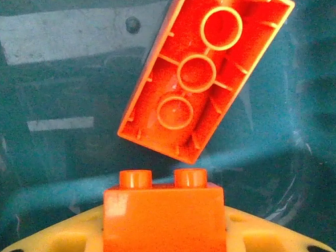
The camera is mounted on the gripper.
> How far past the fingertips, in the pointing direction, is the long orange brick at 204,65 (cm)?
1.4 centimeters
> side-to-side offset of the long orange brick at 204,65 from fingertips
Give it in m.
right 0.013 meters
